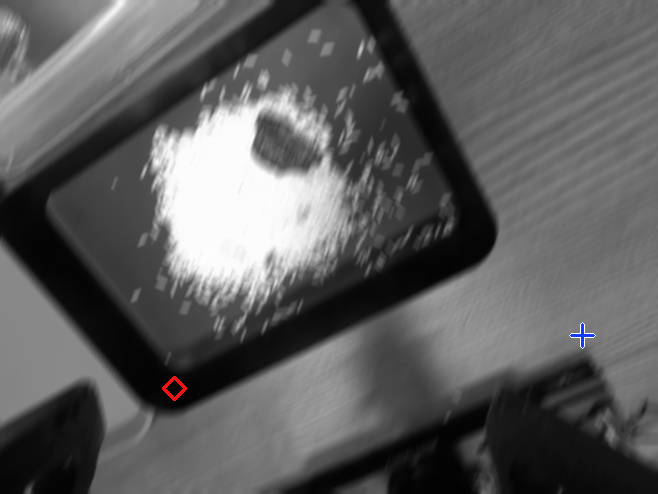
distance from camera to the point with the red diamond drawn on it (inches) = 13.1
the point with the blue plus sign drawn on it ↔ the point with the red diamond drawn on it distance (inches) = 12.2
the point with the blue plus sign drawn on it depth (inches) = 13.5
